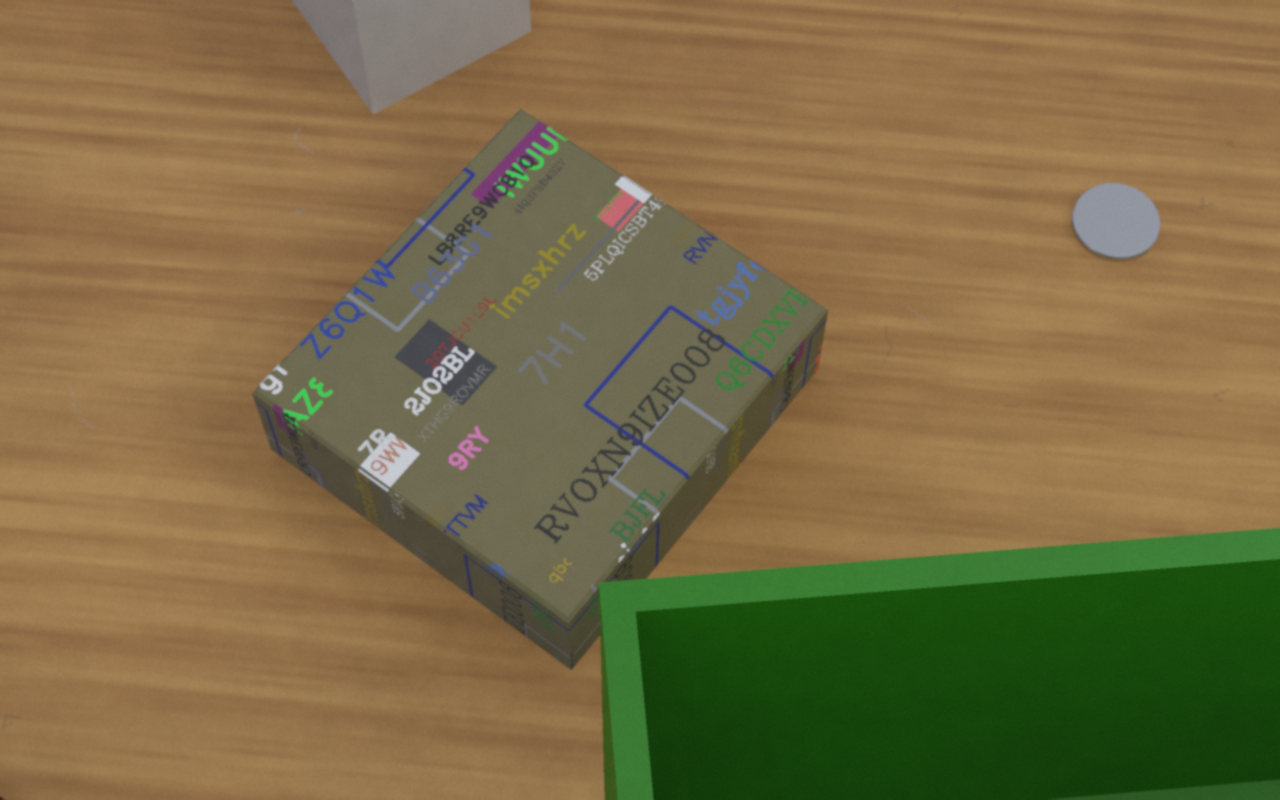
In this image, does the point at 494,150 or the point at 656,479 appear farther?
the point at 494,150

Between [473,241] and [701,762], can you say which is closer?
[701,762]

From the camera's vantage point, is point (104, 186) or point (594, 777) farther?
point (104, 186)

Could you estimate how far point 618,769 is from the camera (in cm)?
29.8

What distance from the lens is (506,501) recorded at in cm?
41.6

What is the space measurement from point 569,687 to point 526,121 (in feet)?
0.383

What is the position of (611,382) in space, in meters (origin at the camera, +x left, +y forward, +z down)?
(0.006, 0.428, -0.003)

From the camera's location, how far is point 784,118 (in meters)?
0.488

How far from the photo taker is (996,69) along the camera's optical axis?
0.494 m

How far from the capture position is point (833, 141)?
48.5cm

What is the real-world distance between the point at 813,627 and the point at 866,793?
0.300ft

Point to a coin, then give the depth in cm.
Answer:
(1115,222), 47.4 cm

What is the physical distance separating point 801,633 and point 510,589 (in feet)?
0.341

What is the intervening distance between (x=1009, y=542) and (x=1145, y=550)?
13.1 centimetres

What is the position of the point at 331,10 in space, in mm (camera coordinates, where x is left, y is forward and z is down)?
(66, 472, -83)

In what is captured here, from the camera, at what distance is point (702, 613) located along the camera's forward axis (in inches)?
12.23

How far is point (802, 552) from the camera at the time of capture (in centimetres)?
44.2

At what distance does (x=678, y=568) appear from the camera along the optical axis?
440mm
